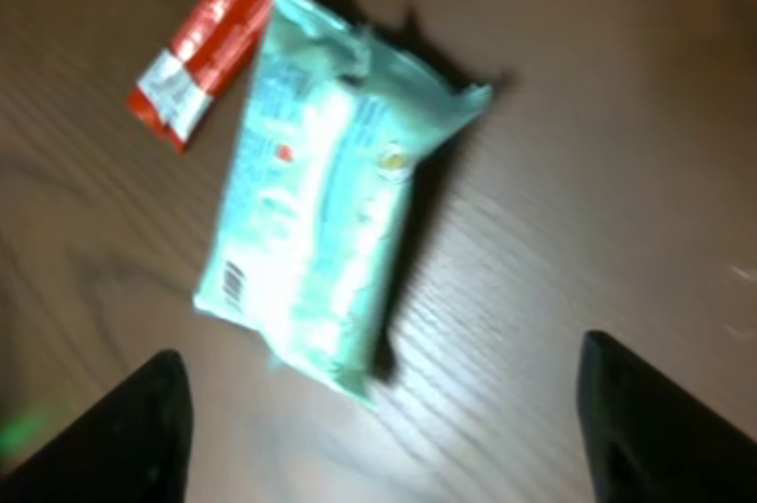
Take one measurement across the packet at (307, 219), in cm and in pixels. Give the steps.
Physical span ≈ 10.9 cm
Opposite edges: (261, 332), (382, 42)
Span in pixels = sqrt((382 - 261)^2 + (332 - 42)^2) = 314 px
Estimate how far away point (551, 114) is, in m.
0.199
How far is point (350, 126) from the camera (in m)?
0.192
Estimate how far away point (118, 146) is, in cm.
27.8
